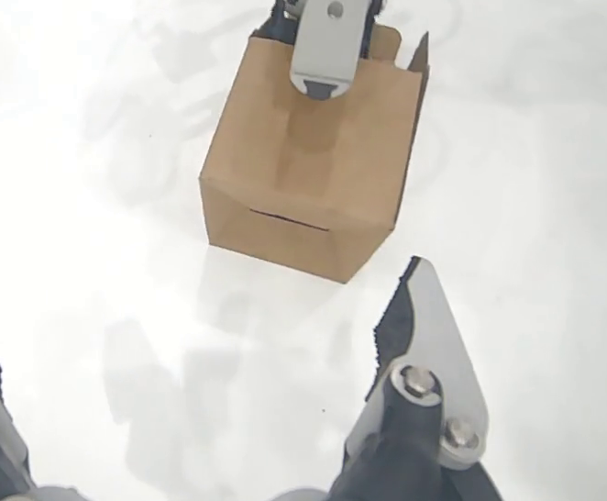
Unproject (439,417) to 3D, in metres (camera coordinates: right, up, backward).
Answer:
(0.024, -0.030, -0.087)

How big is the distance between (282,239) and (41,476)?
172 mm

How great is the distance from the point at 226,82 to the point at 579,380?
10.41 inches

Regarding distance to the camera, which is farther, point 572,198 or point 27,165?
point 572,198

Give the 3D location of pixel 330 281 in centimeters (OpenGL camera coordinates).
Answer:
(1.4, -1.7, -25.8)

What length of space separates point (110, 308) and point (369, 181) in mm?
151

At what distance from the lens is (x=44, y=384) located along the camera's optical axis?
21.1cm

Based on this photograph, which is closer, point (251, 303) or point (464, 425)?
point (464, 425)

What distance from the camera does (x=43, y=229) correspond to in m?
0.239

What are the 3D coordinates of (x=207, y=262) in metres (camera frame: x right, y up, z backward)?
(-0.054, -0.007, -0.250)

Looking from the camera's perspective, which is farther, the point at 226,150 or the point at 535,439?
the point at 535,439

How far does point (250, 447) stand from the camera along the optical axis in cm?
22.0

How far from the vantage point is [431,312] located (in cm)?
11.1

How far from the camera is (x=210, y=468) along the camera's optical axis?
0.213 meters

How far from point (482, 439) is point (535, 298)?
202mm

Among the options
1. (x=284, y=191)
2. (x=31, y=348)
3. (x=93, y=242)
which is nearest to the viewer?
(x=284, y=191)

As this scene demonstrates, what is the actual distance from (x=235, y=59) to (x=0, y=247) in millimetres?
202

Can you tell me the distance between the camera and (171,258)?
247 millimetres

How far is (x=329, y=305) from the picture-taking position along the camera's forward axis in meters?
0.253

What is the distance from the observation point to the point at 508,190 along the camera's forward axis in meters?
0.295

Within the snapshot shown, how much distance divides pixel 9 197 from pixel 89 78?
4.06 inches

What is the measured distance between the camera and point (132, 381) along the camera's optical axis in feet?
0.722

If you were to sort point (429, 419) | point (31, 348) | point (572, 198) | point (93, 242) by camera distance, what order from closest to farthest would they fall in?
point (429, 419)
point (31, 348)
point (93, 242)
point (572, 198)
